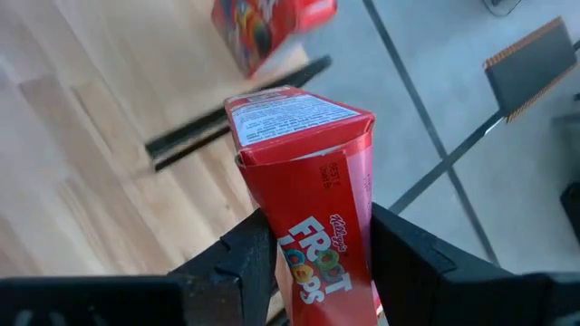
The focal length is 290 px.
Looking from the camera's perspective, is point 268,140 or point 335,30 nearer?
point 268,140

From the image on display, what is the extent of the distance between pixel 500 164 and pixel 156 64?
2.581 m

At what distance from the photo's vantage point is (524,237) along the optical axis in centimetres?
226.6

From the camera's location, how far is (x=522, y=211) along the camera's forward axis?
2.291m

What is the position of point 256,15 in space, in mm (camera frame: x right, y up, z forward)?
(-30, 115, 226)

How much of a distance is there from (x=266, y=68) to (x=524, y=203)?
9.068 ft

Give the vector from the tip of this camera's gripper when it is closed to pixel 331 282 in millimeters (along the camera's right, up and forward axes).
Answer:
(0, -18, -20)

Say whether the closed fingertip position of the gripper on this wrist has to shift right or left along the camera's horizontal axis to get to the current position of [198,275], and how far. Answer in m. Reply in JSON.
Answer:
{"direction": "left", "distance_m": 0.030}

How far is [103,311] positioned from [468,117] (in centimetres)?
245.3

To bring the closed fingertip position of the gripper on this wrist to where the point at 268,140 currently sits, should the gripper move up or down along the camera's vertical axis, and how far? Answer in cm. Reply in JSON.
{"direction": "up", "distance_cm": 2.5}

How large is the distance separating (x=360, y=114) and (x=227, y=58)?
24.5 centimetres

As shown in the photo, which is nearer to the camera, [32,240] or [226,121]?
[226,121]

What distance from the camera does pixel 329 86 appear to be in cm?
160.0

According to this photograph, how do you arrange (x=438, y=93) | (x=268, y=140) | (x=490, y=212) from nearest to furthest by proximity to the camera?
(x=268, y=140), (x=438, y=93), (x=490, y=212)

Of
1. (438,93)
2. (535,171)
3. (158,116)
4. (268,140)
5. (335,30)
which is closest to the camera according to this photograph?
(268,140)

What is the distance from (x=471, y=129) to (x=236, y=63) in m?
2.246

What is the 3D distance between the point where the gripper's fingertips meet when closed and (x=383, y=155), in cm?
169.2

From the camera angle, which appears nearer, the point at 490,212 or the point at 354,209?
the point at 354,209

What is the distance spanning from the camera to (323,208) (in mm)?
83

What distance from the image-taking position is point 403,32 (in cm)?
189.1

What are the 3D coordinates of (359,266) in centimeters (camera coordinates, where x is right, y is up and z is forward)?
(1.9, -3.1, 9.0)

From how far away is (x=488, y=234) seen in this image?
208.7 cm

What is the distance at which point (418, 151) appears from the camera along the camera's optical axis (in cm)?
184.8

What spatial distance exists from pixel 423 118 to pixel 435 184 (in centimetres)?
43.4

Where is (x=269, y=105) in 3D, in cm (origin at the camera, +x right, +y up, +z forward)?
(-1.1, 2.4, 11.9)

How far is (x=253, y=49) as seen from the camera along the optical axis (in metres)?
0.256

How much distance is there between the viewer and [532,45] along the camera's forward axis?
2.569 meters
